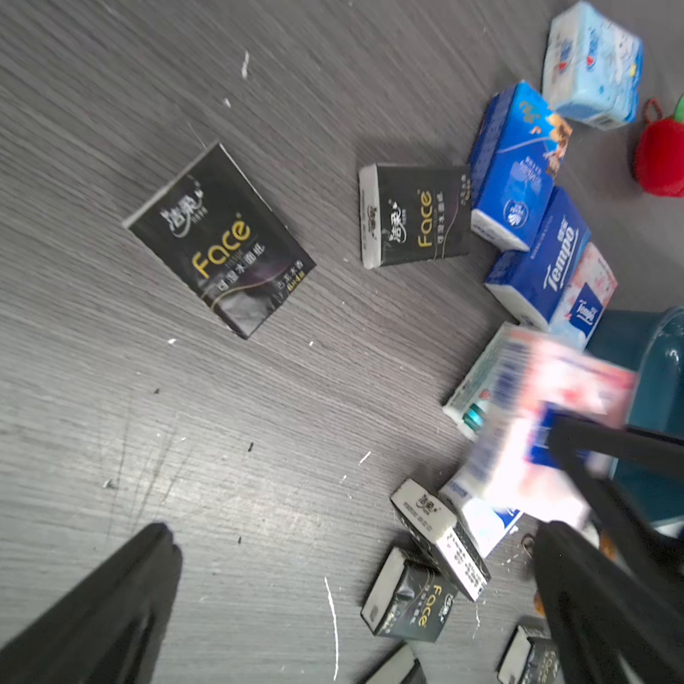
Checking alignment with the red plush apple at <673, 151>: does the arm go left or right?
Right

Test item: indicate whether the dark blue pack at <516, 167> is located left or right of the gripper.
Right

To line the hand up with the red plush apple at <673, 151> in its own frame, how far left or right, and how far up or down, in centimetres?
25.4 centimetres to the right; 7.1 centimetres up

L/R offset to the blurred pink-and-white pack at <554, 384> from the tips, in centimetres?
8.7 centimetres to the right

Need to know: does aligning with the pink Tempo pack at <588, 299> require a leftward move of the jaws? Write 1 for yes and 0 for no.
0

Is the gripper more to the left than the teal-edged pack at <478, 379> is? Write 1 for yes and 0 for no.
1

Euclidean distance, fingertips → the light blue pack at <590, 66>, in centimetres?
28.6 centimetres

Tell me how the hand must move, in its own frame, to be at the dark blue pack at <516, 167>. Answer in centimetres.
9.6 centimetres to the right; 6.8 centimetres up; 16.9 centimetres forward

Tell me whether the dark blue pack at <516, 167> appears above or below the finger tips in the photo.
Above

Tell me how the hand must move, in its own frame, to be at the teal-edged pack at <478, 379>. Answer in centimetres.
8.8 centimetres to the right; 5.4 centimetres down; 15.1 centimetres forward

